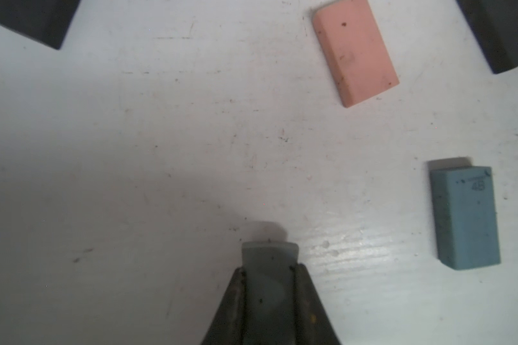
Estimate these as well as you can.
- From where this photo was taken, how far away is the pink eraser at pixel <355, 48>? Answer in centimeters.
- 9.8 centimeters.
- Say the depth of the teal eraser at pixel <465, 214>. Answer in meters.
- 0.101 meters.
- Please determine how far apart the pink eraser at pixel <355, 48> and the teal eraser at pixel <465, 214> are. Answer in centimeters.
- 8.9 centimeters.
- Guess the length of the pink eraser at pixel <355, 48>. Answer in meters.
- 0.044 meters.
